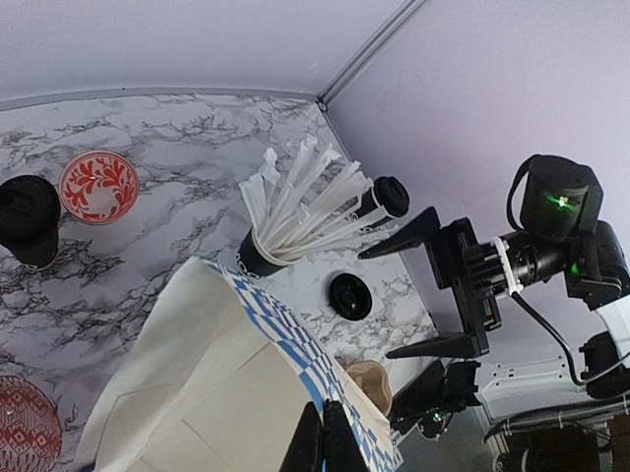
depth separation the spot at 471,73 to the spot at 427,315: 4.8 inches
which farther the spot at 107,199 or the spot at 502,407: the spot at 502,407
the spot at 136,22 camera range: 16.0 inches
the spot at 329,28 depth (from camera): 25.1 inches
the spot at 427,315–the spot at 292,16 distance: 28.2 inches
